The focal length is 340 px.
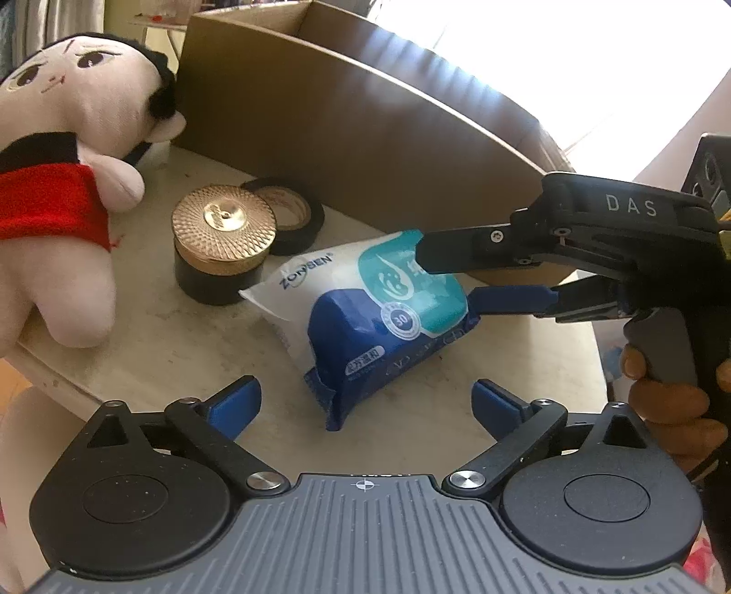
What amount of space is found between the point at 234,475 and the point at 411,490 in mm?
37

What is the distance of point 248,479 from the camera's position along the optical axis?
6.2 cm

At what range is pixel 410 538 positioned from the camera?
46 mm

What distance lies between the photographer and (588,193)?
8.8 centimetres

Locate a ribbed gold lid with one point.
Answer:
[224, 238]

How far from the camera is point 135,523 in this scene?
1.57 inches

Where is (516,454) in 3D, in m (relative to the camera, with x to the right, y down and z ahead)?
(0.034, 0.035, 0.071)

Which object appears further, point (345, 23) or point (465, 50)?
point (465, 50)

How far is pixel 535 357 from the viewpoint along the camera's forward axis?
27.2 centimetres

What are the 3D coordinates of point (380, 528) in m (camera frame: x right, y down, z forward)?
(0.002, 0.037, 0.049)

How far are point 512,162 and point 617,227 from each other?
122 millimetres

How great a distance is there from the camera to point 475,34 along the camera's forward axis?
4.951 feet

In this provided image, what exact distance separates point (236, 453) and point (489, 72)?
2.303 meters

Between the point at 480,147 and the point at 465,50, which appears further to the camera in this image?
the point at 465,50

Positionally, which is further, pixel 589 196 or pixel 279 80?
pixel 279 80

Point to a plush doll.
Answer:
(60, 183)

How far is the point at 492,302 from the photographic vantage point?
19.0 centimetres

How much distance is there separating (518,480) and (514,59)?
7.539ft

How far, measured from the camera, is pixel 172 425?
0.081m
